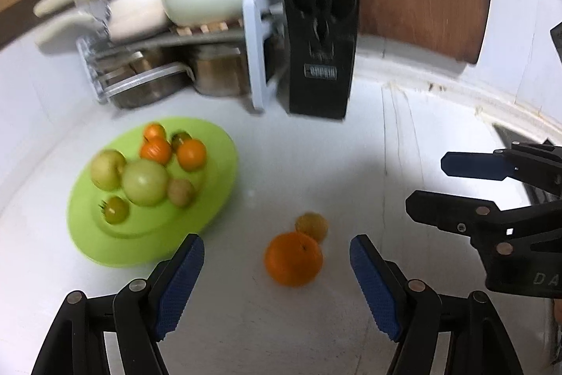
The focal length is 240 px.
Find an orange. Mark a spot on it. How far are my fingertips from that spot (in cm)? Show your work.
Where the fingertips would meet: at (276, 236), depth ≈ 13.1 cm
Orange: at (293, 257), depth ≈ 15.4 cm
Ahead = object depth − fingertip depth = 15.4 − 13.1 = 2.3 cm
Right of the fingertips ≈ 1.1 cm
Down from the fingertips ≈ 2.1 cm
Distance = √(ahead² + right² + down²) = √(2.3² + 1.1² + 2.1²) = 3.3 cm
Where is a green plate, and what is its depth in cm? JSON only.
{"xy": [152, 233], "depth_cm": 19.6}
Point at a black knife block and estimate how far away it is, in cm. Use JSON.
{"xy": [319, 6], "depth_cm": 20.9}
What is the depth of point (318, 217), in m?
0.19
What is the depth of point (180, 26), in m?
0.28
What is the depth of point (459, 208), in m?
0.09
